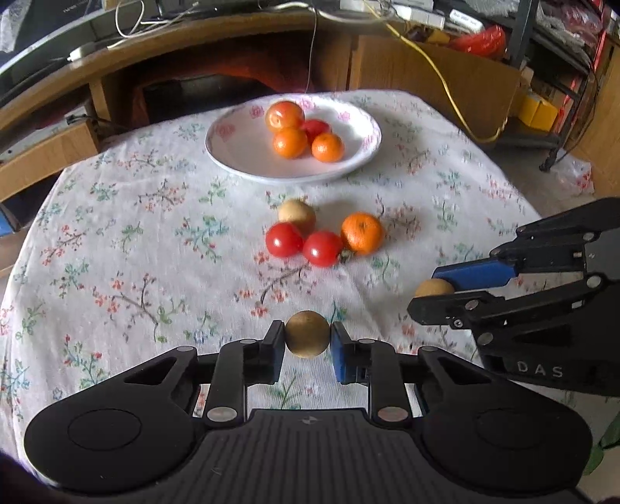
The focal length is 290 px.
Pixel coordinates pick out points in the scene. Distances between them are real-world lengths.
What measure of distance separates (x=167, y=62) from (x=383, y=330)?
532 mm

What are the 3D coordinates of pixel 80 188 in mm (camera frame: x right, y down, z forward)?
(-275, -88, 260)

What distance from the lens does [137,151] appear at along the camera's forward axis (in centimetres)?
30.9

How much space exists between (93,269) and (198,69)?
363mm

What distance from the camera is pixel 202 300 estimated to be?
0.632 feet

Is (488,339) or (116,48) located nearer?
(488,339)

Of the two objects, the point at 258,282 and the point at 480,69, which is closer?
the point at 258,282

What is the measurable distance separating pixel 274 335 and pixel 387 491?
87 mm

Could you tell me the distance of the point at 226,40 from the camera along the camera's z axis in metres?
0.41

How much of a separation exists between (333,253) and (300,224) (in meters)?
0.04

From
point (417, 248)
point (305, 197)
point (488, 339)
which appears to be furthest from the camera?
point (305, 197)

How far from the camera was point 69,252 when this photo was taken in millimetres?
203

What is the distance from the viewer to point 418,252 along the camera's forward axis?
223mm

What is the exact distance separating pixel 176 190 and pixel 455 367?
0.27 m

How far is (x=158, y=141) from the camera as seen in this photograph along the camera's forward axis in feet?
1.06

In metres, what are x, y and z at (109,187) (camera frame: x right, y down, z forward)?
(-0.225, -0.084, 0.262)

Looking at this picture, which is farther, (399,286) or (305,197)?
(305,197)

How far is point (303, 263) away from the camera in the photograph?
216mm

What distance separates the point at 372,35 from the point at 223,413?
0.52 meters

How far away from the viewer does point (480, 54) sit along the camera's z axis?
0.38 m

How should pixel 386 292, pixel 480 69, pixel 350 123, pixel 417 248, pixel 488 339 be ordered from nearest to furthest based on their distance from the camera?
pixel 488 339
pixel 386 292
pixel 417 248
pixel 350 123
pixel 480 69

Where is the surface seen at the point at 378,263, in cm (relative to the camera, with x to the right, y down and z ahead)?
(5.3, 0.1, 21.7)

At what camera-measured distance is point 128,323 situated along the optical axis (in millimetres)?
175
